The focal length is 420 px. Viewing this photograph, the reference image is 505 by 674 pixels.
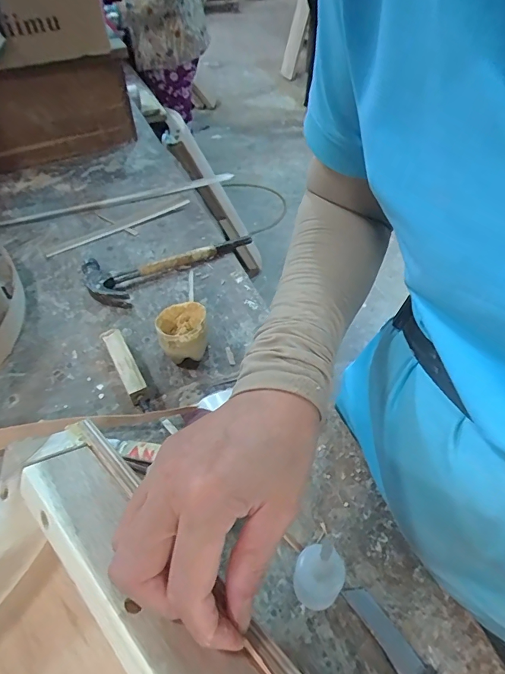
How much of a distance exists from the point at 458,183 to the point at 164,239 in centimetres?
52.4

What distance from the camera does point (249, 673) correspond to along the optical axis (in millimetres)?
185

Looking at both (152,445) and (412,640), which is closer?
(412,640)

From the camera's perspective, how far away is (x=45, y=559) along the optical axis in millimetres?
291

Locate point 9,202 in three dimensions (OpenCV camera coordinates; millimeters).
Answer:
(-438, -242, 755)

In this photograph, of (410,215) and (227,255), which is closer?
(410,215)

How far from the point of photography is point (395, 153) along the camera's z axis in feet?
0.660

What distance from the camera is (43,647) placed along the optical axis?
0.268 m

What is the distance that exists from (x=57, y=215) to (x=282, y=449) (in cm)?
65.7

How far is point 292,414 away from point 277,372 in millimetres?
29

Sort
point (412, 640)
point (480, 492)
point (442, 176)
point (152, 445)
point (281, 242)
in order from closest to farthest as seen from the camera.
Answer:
point (442, 176) → point (480, 492) → point (412, 640) → point (152, 445) → point (281, 242)

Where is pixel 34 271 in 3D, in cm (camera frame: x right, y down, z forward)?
(-31.5, -9.5, 60.5)

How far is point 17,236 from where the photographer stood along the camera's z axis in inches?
26.14

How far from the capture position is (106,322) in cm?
52.6

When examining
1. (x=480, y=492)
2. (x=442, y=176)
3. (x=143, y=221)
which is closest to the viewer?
(x=442, y=176)

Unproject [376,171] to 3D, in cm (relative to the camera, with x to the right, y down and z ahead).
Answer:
(6.4, -8.5, 21.6)

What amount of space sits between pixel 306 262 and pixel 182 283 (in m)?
0.296

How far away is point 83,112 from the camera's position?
794 mm

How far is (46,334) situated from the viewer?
51.7 centimetres

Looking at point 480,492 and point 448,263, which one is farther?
point 480,492

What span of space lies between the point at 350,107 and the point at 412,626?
14.05 inches

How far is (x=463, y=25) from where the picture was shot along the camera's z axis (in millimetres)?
152

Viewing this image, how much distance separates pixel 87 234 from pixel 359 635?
621 millimetres
